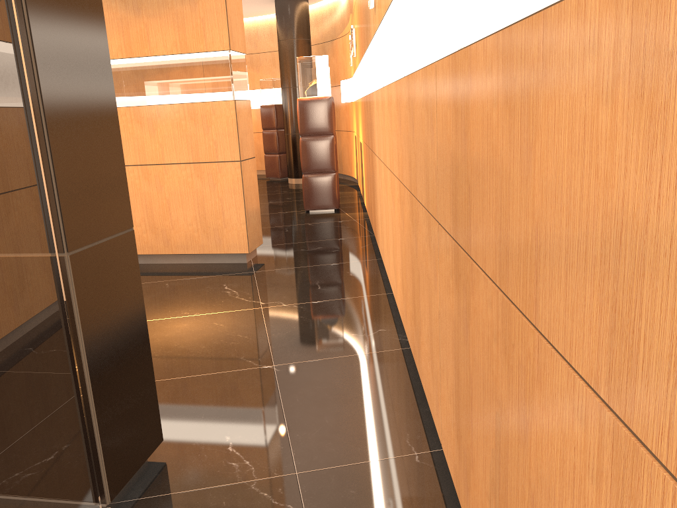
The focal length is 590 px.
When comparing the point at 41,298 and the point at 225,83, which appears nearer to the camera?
the point at 41,298

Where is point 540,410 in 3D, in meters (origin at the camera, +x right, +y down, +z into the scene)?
(0.35, 0.27, 1.00)

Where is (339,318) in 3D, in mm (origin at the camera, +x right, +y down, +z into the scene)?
(6, 420, 3823)

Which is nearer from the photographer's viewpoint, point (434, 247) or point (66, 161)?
point (66, 161)

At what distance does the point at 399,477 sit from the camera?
215cm

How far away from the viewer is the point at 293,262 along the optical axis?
17.4 ft

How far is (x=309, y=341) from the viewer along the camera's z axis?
347 cm

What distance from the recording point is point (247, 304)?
13.8ft

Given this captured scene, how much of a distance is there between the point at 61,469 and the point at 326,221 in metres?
5.62

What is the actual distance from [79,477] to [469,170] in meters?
1.52

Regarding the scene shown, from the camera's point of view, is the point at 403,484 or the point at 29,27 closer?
the point at 29,27

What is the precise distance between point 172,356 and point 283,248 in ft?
8.68

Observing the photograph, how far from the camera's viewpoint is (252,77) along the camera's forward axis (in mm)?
12754

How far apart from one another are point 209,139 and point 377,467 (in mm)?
3651

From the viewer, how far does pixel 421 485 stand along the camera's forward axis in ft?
6.87

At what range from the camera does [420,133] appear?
7.37 ft

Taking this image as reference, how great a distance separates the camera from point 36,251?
1669mm

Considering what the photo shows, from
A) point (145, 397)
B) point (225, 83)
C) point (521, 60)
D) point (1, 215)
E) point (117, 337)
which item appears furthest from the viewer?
point (225, 83)

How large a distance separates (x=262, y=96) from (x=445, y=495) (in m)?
10.7

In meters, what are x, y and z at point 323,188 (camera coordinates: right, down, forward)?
(-0.20, -0.86, 7.77)

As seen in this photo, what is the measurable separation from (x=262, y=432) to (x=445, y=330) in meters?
1.03

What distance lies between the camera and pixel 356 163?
10.1 meters

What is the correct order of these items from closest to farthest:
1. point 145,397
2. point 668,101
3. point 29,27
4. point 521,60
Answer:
point 668,101
point 521,60
point 29,27
point 145,397
